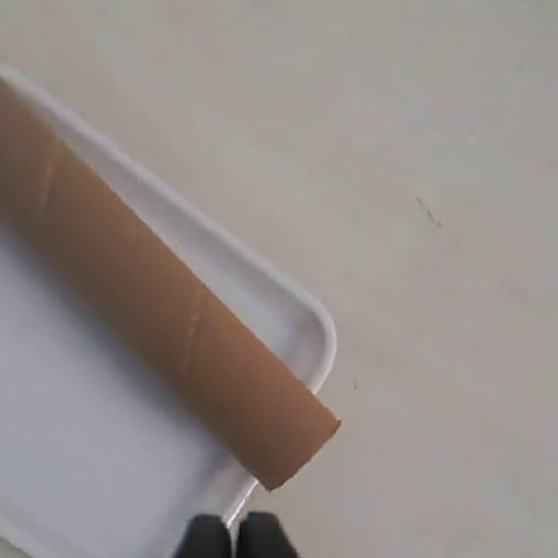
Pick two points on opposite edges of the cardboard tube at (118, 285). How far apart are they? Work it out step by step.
Actual size ≈ 4.6 cm
Opposite edges: (95, 309), (162, 243)
Size in the image = √((162 − 95)² + (309 − 243)²) = 94 px
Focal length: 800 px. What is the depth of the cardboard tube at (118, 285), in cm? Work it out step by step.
Distance = focal length × actual size / size in the image = 800 × 4.6 / 94 = 39.1 cm
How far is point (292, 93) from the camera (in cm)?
48.0
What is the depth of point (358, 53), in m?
0.495
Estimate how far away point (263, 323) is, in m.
0.447
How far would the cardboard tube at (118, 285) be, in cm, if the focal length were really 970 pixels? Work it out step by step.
Distance = focal length × actual size / size in the image = 970 × 4.6 / 94 = 47.5 cm
